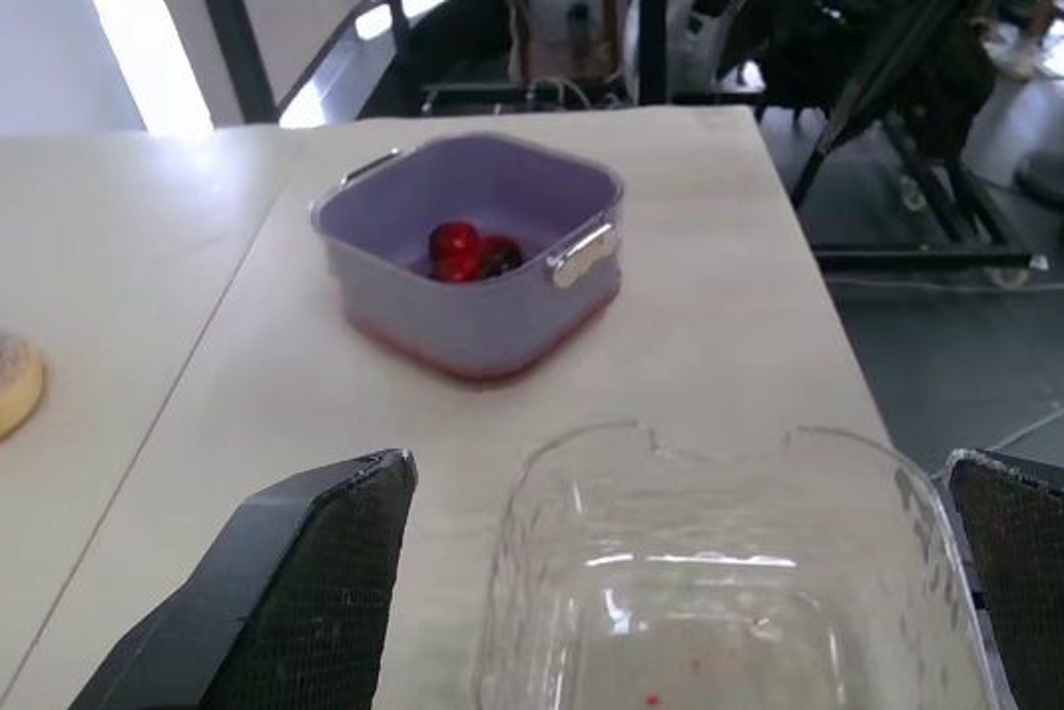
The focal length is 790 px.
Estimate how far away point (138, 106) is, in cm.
123.4
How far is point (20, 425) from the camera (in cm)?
41.5
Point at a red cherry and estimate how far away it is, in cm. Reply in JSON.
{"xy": [453, 238], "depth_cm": 47.2}
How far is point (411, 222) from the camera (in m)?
0.50
